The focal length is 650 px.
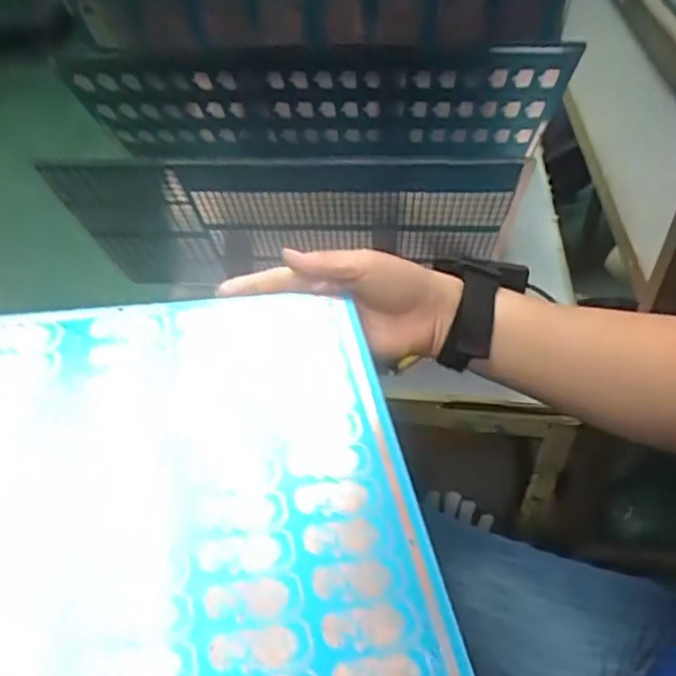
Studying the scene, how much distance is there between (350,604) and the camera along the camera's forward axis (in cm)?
30.2

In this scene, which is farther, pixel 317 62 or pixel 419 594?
pixel 317 62

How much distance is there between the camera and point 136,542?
30.8cm

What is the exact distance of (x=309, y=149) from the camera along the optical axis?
0.692 m

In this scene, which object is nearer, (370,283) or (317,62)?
(370,283)

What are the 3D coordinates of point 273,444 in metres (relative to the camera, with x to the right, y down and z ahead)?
(-0.035, 0.058, 0.352)

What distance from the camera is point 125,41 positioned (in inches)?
24.18

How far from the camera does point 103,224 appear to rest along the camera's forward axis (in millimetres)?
621

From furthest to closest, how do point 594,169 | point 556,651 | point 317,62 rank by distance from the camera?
point 594,169, point 317,62, point 556,651

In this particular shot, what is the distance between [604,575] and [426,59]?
0.454m

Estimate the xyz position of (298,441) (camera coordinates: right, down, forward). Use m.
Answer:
(-0.022, 0.057, 0.355)

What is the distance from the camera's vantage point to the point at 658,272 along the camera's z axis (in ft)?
1.770

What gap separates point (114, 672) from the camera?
270mm

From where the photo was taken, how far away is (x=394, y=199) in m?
0.559

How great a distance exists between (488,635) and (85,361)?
357mm

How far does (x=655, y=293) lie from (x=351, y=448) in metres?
0.341

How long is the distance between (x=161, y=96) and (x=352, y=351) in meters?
0.360

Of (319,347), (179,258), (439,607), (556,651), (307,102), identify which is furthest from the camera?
(179,258)

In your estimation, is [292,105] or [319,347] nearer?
[319,347]

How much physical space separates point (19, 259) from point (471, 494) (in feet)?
5.131

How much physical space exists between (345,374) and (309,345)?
28 mm

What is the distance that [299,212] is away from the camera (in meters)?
0.587

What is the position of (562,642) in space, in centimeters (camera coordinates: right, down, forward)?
(16.7, 22.6, 48.3)
